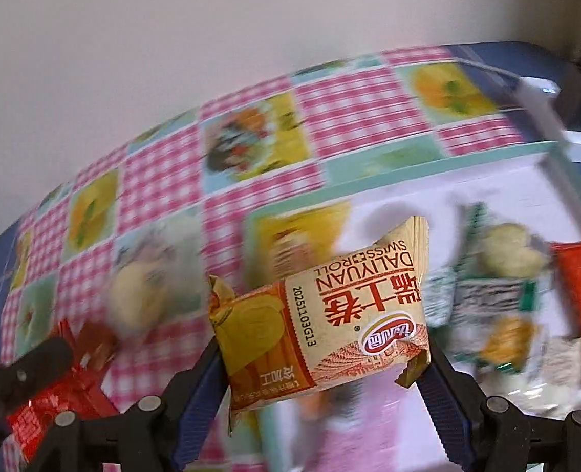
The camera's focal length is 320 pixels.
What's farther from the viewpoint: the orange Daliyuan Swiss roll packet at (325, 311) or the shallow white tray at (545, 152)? shallow white tray
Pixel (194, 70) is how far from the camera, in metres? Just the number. 0.362
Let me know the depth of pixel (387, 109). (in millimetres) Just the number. 317
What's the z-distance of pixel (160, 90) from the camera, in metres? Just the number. 0.373
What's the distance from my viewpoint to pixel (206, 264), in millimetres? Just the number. 279
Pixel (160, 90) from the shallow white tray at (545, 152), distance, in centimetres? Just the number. 45.9
